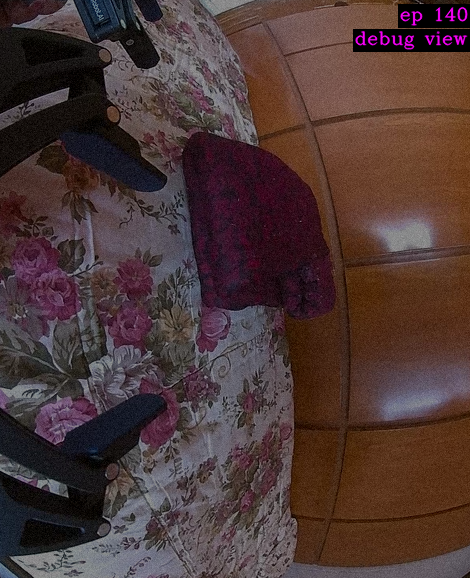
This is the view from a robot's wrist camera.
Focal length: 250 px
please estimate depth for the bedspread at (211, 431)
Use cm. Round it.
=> 26 cm
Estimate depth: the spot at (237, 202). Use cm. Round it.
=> 22 cm
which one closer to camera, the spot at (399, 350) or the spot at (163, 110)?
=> The spot at (163, 110)
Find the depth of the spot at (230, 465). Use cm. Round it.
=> 29 cm
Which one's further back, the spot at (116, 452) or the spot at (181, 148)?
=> The spot at (181, 148)
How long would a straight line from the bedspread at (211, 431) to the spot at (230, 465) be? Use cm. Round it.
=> 9 cm
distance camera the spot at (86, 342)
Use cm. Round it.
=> 14 cm
